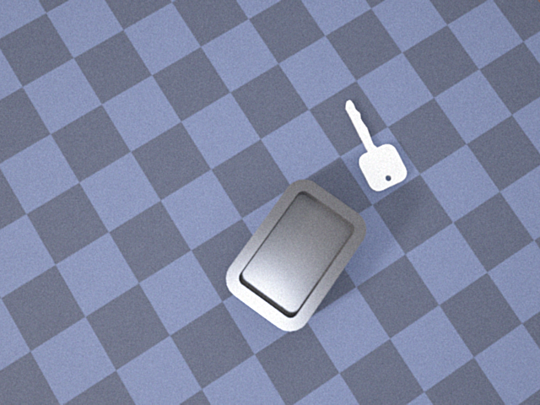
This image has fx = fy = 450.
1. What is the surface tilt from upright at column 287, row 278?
Approx. 90°
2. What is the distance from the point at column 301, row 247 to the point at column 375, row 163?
Approx. 0.067 m
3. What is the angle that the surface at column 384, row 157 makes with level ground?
Approx. 0°
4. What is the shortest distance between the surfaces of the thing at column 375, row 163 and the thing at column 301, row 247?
Approx. 0.020 m
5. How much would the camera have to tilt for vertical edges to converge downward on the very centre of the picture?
Approx. 8°
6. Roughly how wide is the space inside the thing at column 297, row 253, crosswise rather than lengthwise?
Approx. 0.037 m
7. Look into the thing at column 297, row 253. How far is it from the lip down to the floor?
Approx. 0.014 m
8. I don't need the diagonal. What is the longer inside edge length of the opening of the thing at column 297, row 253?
Approx. 0.061 m
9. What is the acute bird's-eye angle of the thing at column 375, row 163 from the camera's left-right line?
Approx. 65°
